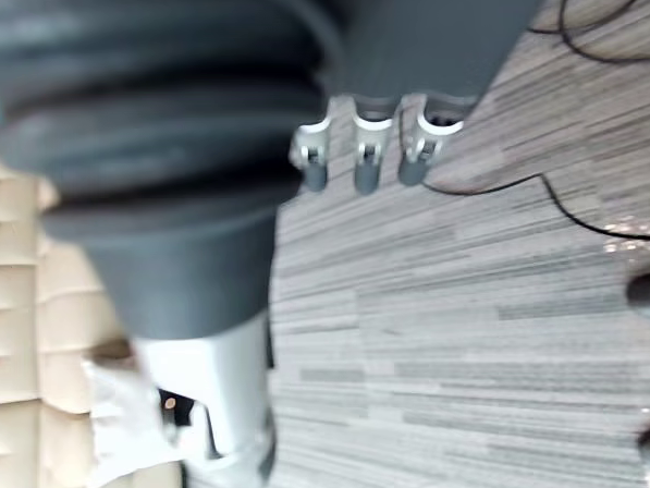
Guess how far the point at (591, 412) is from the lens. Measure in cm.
It's about 49.0 cm away.
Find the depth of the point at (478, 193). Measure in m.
Around 0.604 m.
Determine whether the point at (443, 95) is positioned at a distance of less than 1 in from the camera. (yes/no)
no
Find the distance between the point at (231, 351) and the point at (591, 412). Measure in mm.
They're about 646 mm apart.
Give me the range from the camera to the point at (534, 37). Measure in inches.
Maybe 22.3 in.
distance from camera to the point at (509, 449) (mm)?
About 550 mm from the camera.
